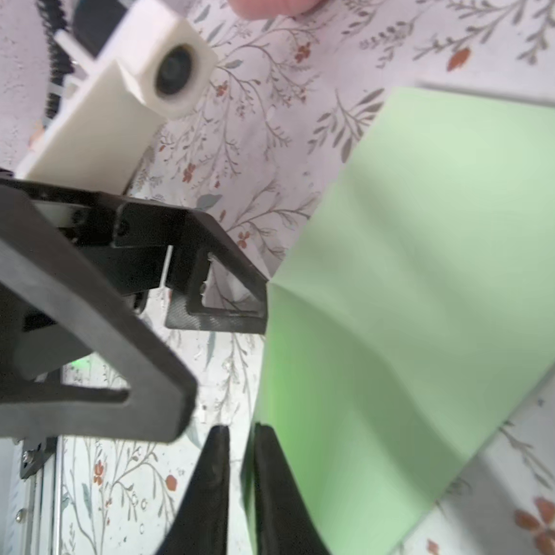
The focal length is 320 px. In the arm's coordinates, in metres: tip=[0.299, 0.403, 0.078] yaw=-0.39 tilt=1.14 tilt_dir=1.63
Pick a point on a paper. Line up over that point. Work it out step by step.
Paper: at (458, 278)
Going straight down, the gripper lands at: (239, 444)
Offset right in the image ≈ 0.058 m
Offset up in the image ≈ 0.049 m
Image right, in the arm's axes = (cos(yaw), sin(yaw)) = (cos(-0.39), sin(-0.39)) = (0.925, -0.380)
Image up, in the arm's axes = (-sin(yaw), cos(yaw)) = (0.380, 0.925)
Move = offset right × image right + offset up × image up = 0.058 × (0.925, -0.380) + 0.049 × (0.380, 0.925) = (0.072, 0.023) m
Goal = tip + move = (0.299, 0.403) + (0.072, 0.023) = (0.371, 0.426) m
Length of the move = √(0.072² + 0.023²) = 0.076 m
Already lined up (within 0.02 m)? 0.076 ≥ 0.02, so no
